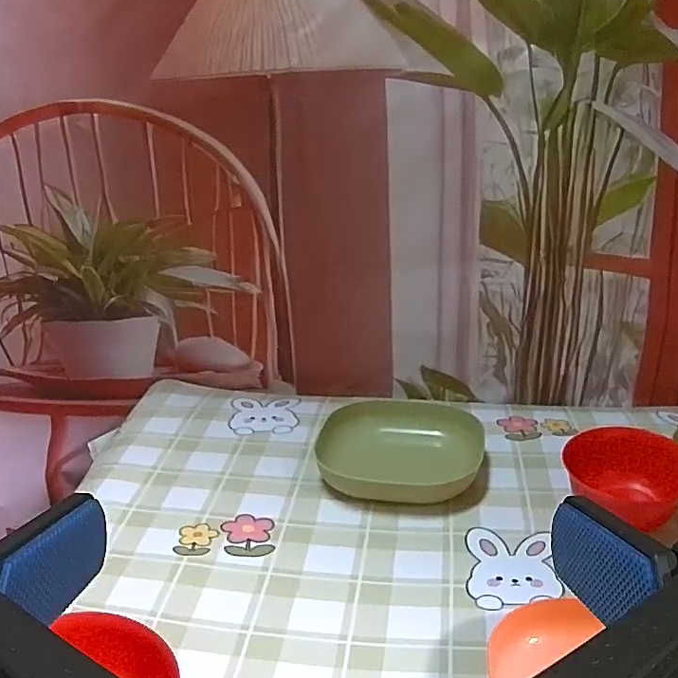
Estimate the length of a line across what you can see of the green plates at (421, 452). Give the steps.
Actual size ≈ 16.5 cm
Edge pixels: (313, 452), (485, 452)
Size in pixels = 485 - 313 = 172 px
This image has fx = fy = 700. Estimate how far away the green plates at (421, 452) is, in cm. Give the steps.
Distance from the camera = focal length × actual size / size in pixels = 700 × 16.5 / 172 = 67.2 cm
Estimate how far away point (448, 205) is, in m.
0.751
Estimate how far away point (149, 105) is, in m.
0.708
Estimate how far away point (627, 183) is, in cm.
69.7
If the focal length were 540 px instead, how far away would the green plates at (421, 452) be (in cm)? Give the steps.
Distance from the camera = focal length × actual size / size in pixels = 540 × 16.5 / 172 = 51.8 cm
